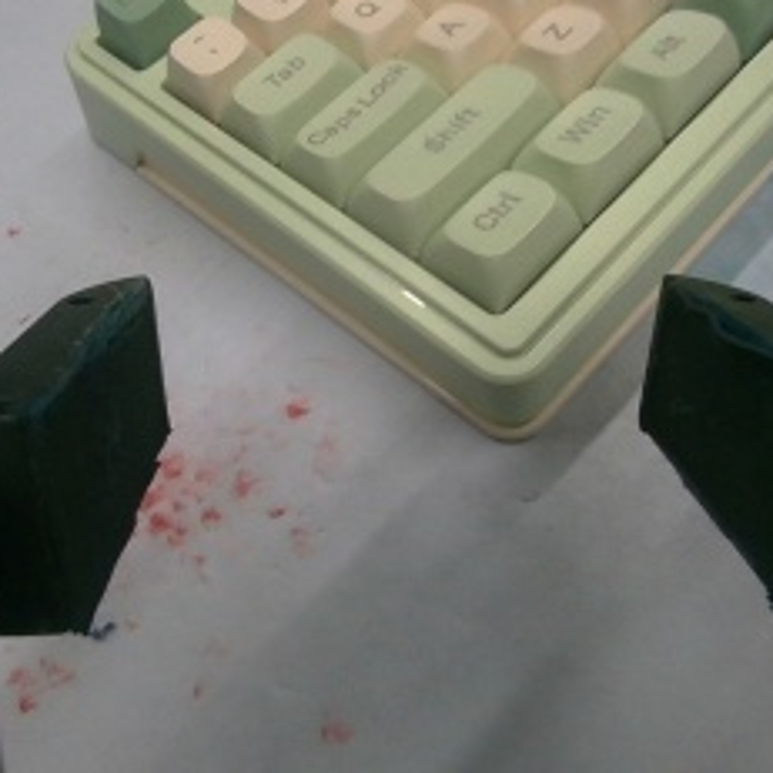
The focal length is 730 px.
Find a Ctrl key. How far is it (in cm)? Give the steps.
Pixel: (513, 229)
Opposite edges: (456, 286), (553, 189)
Size in the image = √((553 - 456)² + (286 - 189)²) = 137 px
True size ≈ 2.2 cm
Distance from the camera = focal length × true size / size in the image = 730 × 2.2 / 137 = 11.7 cm
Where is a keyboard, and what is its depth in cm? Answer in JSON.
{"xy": [473, 145], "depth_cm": 12.6}
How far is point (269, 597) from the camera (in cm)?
12.6
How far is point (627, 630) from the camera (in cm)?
11.1
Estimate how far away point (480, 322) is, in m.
0.118
